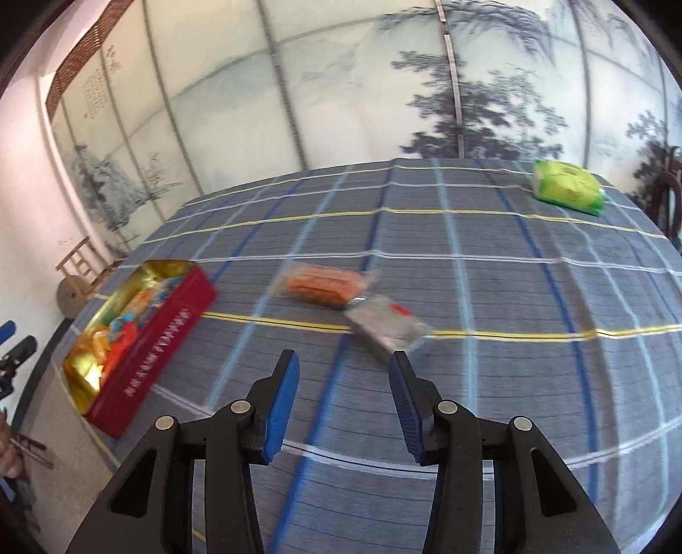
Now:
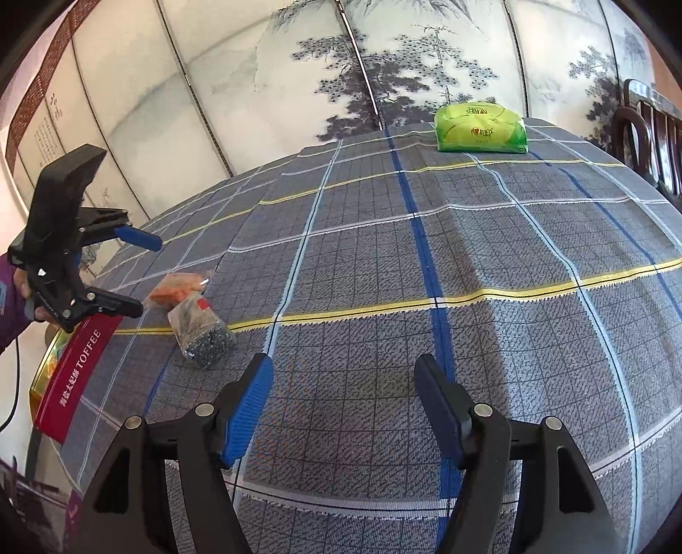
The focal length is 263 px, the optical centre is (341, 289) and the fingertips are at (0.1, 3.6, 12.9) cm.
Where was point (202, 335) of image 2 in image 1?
[419, 341]
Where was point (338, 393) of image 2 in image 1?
[533, 393]
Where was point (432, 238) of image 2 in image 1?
[559, 283]
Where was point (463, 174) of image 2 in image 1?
[564, 230]
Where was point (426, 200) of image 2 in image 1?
[545, 248]
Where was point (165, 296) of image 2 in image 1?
[316, 290]
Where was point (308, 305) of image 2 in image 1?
[489, 324]
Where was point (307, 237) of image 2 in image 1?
[460, 259]
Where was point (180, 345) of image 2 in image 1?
[385, 349]
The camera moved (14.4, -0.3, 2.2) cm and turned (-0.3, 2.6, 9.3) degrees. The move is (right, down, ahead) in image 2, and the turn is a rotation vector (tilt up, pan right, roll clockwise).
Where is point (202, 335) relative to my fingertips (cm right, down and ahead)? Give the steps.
Match in image 1: (419, 341)
Lens distortion: too large to triangulate
Depth by eye ≈ 15.6 cm
Right of the camera ≈ -9.3 cm
Down from the camera ≈ 3.1 cm
From the fingertips = (right, down, depth) - fingertips = (-9.3, 3.1, 15.6) - (0.1, 3.6, 12.9) = (-9.4, -0.5, 2.7) cm
Would closing now pinch that exact spot? no
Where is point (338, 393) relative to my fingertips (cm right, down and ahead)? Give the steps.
Match in image 1: (533, 393)
Lens distortion: too large to triangulate
Depth by eye ≈ 12.9 cm
Right of the camera ≈ -0.2 cm
Down from the camera ≈ 5.4 cm
From the fingertips = (right, down, depth) - fingertips = (-0.2, 5.4, 12.9) - (0.1, 3.6, 12.9) = (-0.3, 1.8, 0.0) cm
Would closing now pinch that exact spot? maybe
